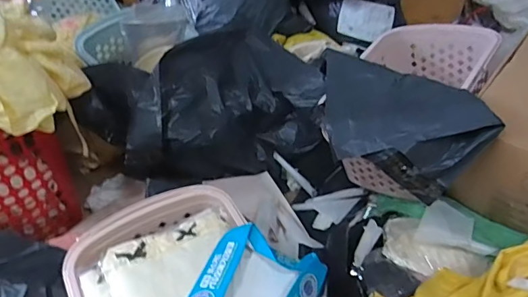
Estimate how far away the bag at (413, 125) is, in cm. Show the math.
Edge pixels: (325, 74), (504, 127)
Actual size ≈ 39.0 cm
Size in the image = √((504 − 325)² + (127 − 74)²) = 187 px
Focal length ≈ 440 px
Depth = focal length × actual size ÷ size in the image = 440 × 39.0 ÷ 187 = 91.8 cm
